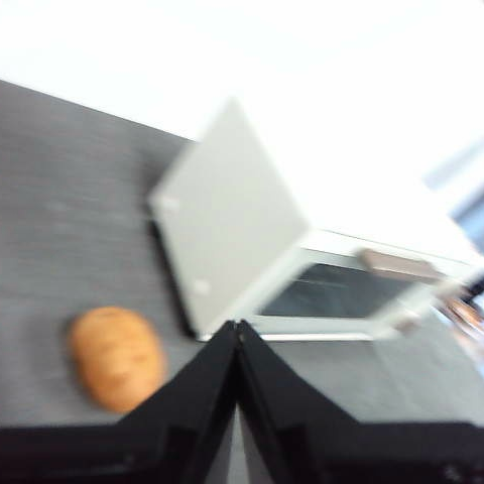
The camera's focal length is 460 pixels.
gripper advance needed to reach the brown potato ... 8.1 in.
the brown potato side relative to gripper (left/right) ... Left.
